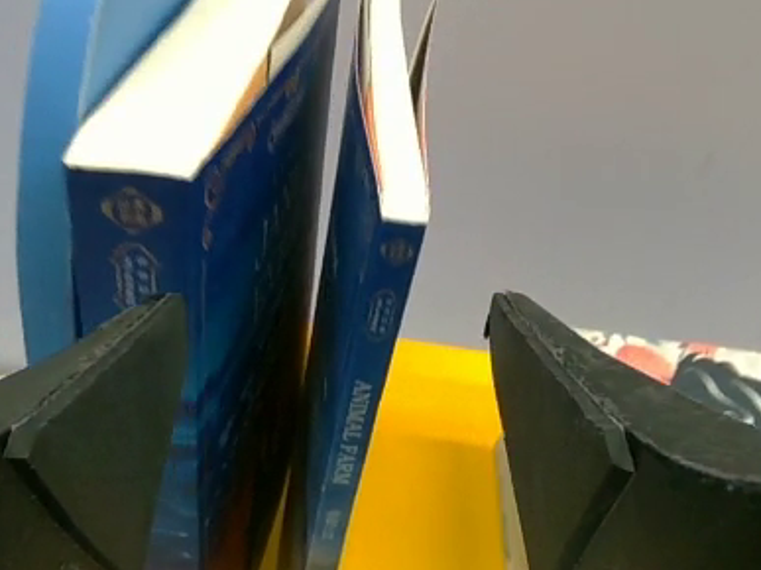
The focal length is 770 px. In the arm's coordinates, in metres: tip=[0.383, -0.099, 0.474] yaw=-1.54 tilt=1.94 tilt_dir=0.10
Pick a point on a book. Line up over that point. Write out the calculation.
Book: at (382, 203)
Spot straight below the gripper: (337, 307)
Gap right in the image ≈ 0.005 m
Gap up in the image ≈ 0.003 m
Image right, in the arm's axes = (cos(yaw), sin(yaw)) = (cos(-1.54), sin(-1.54)) = (0.031, -1.000)
Image up, in the arm's axes = (-sin(yaw), cos(yaw)) = (1.000, 0.031)
Move = gap right × image right + gap up × image up = 0.005 × (0.031, -1.000) + 0.003 × (1.000, 0.031) = (0.003, -0.005) m
Target = tip + move = (0.383, -0.099) + (0.003, -0.005) = (0.386, -0.104) m
Length of the move = √(0.003² + (-0.005)²) = 0.006 m
Lined up before the move (within 0.02 m)? 0.006 < 0.02, so yes
